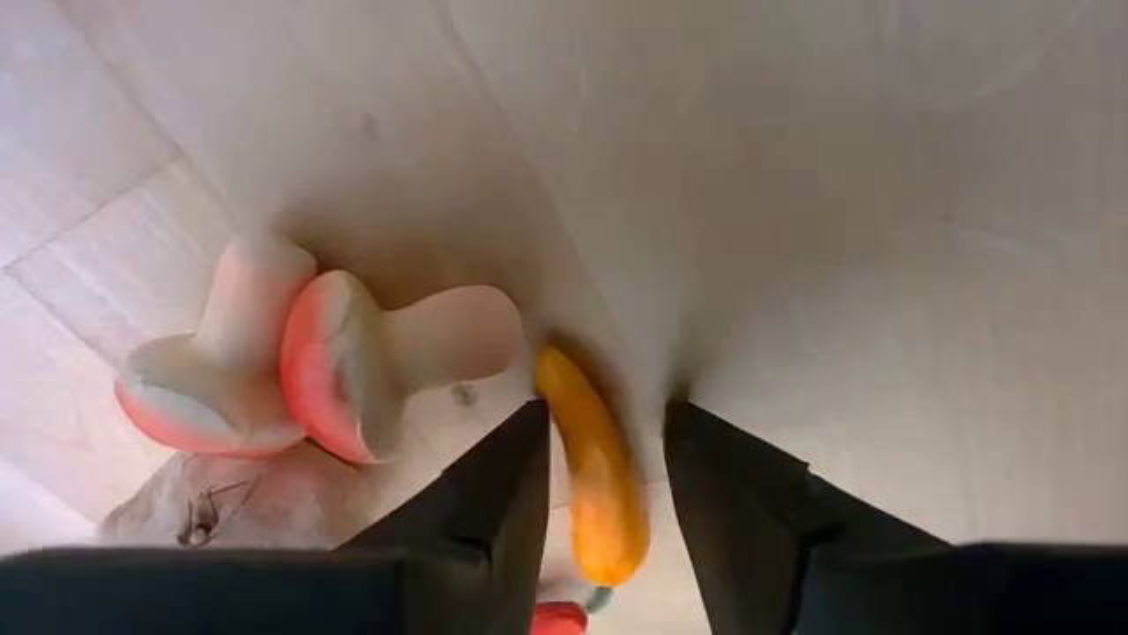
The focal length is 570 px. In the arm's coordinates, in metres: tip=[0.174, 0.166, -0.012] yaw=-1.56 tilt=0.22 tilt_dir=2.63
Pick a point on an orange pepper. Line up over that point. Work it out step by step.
Orange pepper: at (591, 468)
Where the gripper would land: (621, 422)
Gap right in the image ≈ -0.005 m
Gap up in the image ≈ -0.003 m
Image right, in the arm's axes = (cos(yaw), sin(yaw)) = (cos(-1.56), sin(-1.56)) = (0.011, -1.000)
Image up, in the arm's axes = (-sin(yaw), cos(yaw)) = (1.000, 0.011)
Move = gap right × image right + gap up × image up = -0.005 × (0.011, -1.000) + (-0.003) × (1.000, 0.011) = (-0.003, 0.005) m
Goal = tip + move = (0.174, 0.166) + (-0.003, 0.005) = (0.171, 0.171) m
Distance to move = √((-0.003)² + 0.005²) = 0.006 m
Lined up already (within 0.02 m)? 0.006 < 0.02, so yes
